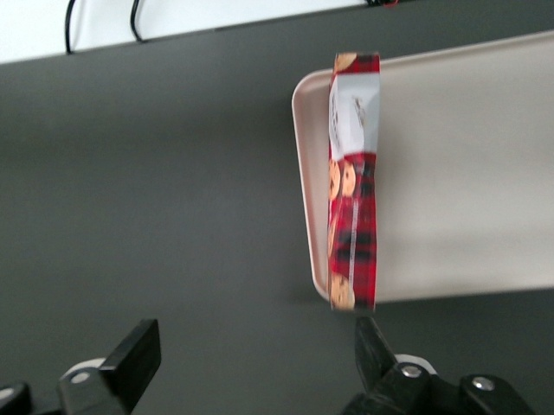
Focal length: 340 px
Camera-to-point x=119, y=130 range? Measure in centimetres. Roughly 43.1 centimetres.
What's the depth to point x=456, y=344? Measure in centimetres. Roughly 37.7 centimetres.
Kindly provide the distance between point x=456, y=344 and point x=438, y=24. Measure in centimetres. Roughly 36.4 centimetres.
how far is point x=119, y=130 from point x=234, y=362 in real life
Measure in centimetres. Roughly 32.9 centimetres.
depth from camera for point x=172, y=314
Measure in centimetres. Roughly 42.4 centimetres.
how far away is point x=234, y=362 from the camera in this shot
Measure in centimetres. Roughly 41.3 centimetres.
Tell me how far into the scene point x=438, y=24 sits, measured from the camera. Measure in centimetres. Roughly 37.9 centimetres.
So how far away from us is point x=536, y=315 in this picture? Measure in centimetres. Roughly 36.5 centimetres.
